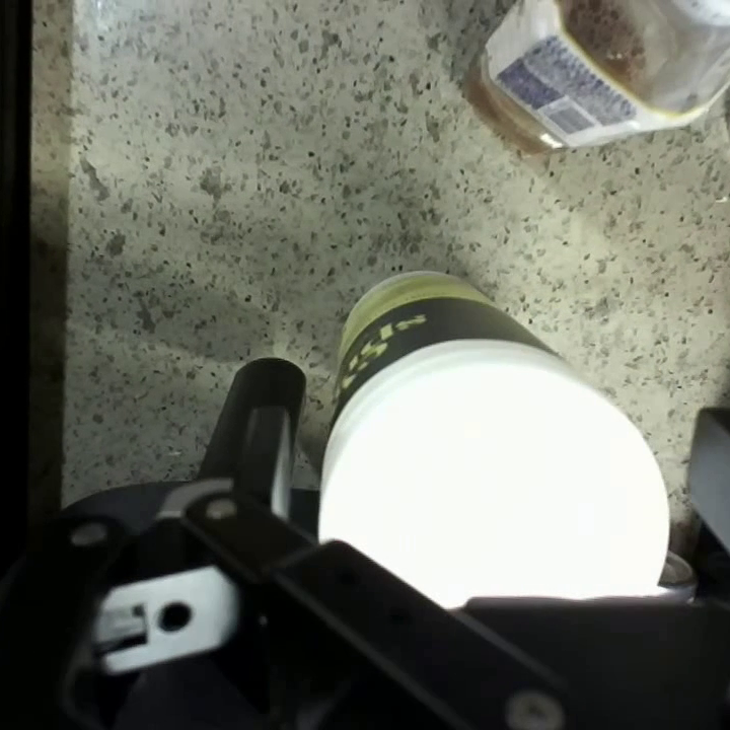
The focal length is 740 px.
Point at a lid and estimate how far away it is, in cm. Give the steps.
Pixel: (504, 478)
Edge pixels: (323, 482), (655, 461)
Apparent size = sqrt((655 - 323)^2 + (482 - 461)^2) = 333 px
Real size: about 8.0 cm
Distance = focal length * real size / apparent size = 740 * 8.0 / 333 = 17.8 cm
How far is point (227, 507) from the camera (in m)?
0.116
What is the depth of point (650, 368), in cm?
38.2
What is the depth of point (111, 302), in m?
0.374
